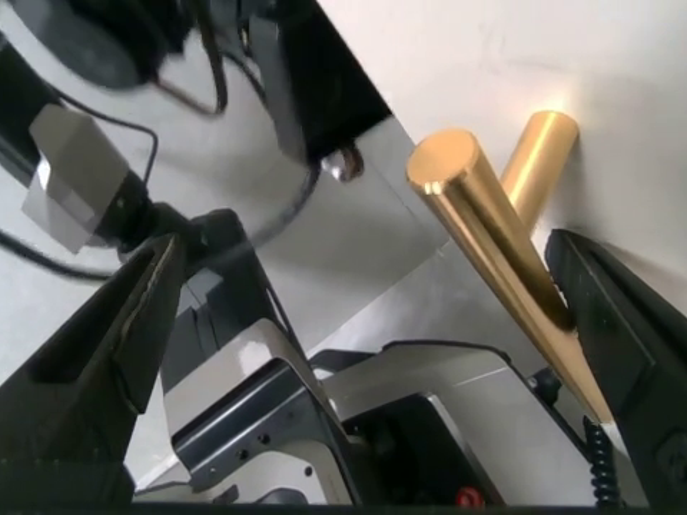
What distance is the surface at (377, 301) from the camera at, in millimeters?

999

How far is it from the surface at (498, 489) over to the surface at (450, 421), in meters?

0.084

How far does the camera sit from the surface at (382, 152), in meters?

0.759

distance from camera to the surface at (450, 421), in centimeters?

54.0

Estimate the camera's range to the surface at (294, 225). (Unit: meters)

0.802

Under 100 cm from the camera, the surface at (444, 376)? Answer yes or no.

yes

